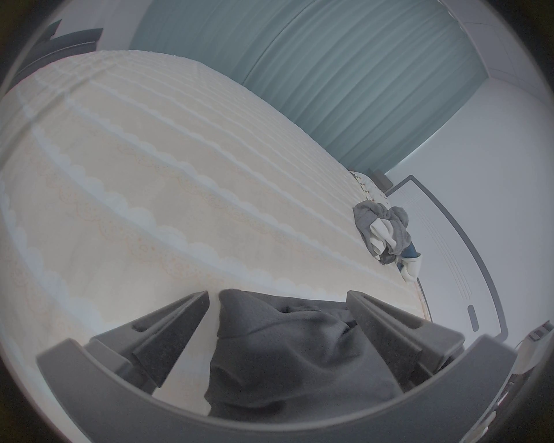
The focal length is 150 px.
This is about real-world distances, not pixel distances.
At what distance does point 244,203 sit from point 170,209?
3.29 inches

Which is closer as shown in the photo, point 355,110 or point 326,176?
point 326,176

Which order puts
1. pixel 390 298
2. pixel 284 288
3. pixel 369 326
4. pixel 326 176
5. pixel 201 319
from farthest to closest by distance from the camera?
pixel 326 176 > pixel 390 298 > pixel 284 288 > pixel 201 319 > pixel 369 326

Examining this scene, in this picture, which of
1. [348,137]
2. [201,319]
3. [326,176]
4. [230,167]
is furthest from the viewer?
[348,137]

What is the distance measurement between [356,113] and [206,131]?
1476mm

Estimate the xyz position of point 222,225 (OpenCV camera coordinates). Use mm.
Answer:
(-52, 3, 139)

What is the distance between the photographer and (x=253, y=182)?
0.21 meters

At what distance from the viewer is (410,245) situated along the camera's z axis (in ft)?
1.60

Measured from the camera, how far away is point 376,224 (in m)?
0.37

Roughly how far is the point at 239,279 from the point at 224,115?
34.9cm

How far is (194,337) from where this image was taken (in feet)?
0.25

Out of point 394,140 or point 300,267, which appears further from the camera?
point 394,140

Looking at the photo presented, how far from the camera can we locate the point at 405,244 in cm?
34.4

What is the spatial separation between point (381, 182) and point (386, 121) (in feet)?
2.01

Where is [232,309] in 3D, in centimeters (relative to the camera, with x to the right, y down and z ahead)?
(-3.0, 5.9, 9.0)

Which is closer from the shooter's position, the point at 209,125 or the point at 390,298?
the point at 209,125

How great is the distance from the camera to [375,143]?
1.24 meters

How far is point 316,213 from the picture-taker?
280mm

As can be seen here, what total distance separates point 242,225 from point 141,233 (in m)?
0.09

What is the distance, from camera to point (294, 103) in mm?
1111

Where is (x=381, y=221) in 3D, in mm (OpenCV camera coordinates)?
(304, 1, 383)

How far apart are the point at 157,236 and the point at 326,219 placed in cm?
27.9

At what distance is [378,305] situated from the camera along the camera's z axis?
0.06m
